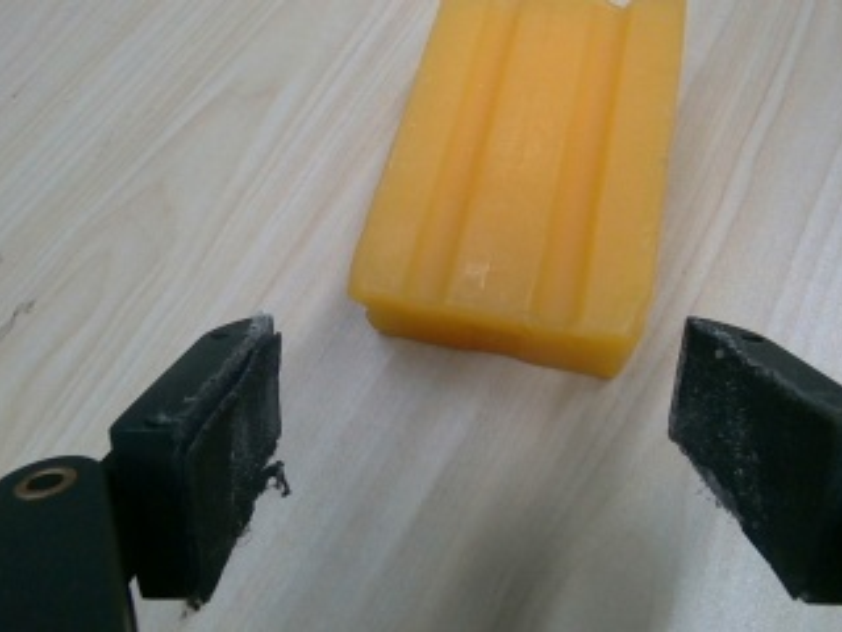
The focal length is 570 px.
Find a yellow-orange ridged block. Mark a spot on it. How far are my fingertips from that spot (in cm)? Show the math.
Where the fingertips would meet: at (475, 354), depth ≈ 11.4 cm
Yellow-orange ridged block: at (509, 243), depth ≈ 13.6 cm
Forward = object depth - fingertip depth = 13.6 - 11.4 = 2.2 cm
Right of the fingertips ≈ 1.0 cm
Down from the fingertips ≈ -2.5 cm
Total distance = √(forward² + right² + down²) = √(2.2² + 1.0² + (-2.5)²) = 3.5 cm
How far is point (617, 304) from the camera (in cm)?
12.7
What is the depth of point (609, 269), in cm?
13.0
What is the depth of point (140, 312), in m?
0.183
